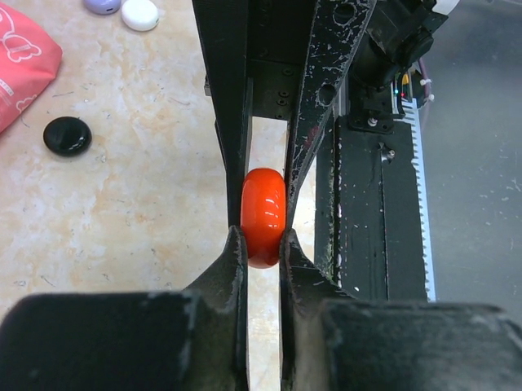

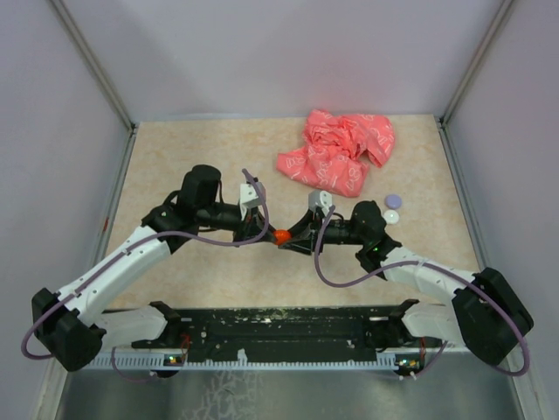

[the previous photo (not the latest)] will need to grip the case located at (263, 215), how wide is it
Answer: 0.02 m
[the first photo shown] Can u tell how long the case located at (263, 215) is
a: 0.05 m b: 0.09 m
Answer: a
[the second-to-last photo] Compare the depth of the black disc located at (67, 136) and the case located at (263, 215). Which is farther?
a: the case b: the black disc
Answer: b
